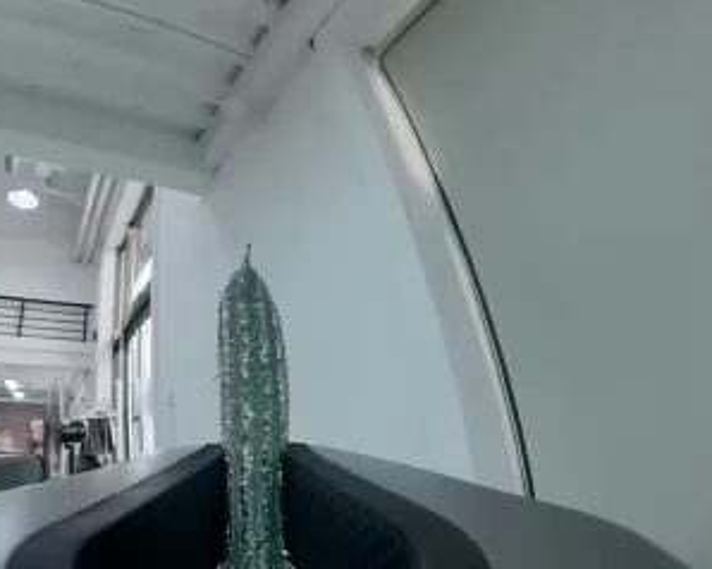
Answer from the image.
[request] Along the viewing direction, how far away is the point @ (252,371) (millimeters)?
[reply] 102
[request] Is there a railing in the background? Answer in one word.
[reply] Yes
[request] how far apart the surface at (178,297) and the surface at (240,395)
Report lengths in millimeters.
[reply] 2325
[request] How far do you reckon the point @ (252,371) is from the surface at (166,500) (millimeters)?
[reply] 43
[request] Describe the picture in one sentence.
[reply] A tall green cactus-like object stands upright in front of a dark and grey gripper, with a white wall, a large pale panel and a bright open interior behind it.
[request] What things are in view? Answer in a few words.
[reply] Cactus-like object, gripper, wall, ceiling, windows, railing, lights
